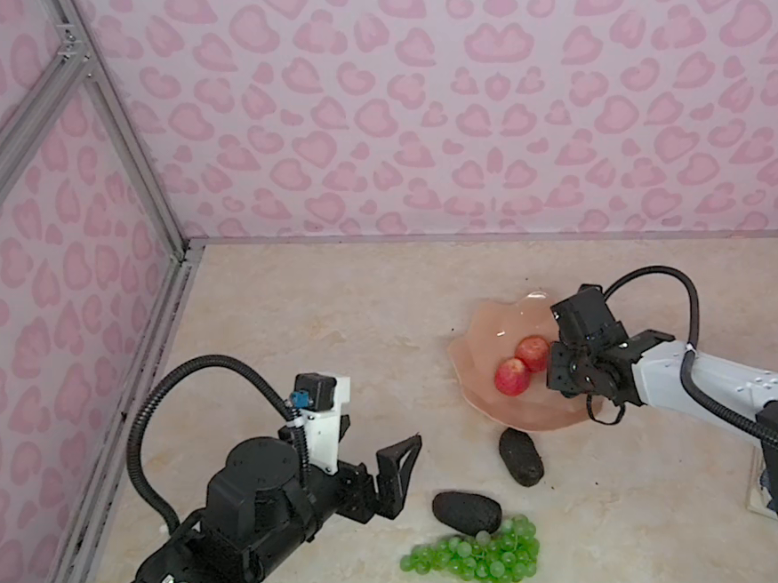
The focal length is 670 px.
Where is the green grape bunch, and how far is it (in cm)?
(507, 553), 81.2 cm
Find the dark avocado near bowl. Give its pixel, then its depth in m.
(517, 451), 0.914 m
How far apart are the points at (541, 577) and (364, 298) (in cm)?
53.8
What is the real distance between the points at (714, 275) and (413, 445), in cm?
73.0
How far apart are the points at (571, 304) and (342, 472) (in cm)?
33.0
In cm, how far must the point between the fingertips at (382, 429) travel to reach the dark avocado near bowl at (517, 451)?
25.9
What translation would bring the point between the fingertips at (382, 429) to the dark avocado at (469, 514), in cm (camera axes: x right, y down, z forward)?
9.7, 13.5, 13.1
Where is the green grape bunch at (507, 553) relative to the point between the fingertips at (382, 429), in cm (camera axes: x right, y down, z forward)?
14.2, 16.8, 8.7
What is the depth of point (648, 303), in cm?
113.6
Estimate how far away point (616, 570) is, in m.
0.855
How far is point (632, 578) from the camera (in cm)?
84.9
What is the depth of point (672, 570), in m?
0.854
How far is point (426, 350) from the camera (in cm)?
108.2
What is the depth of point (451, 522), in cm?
86.5
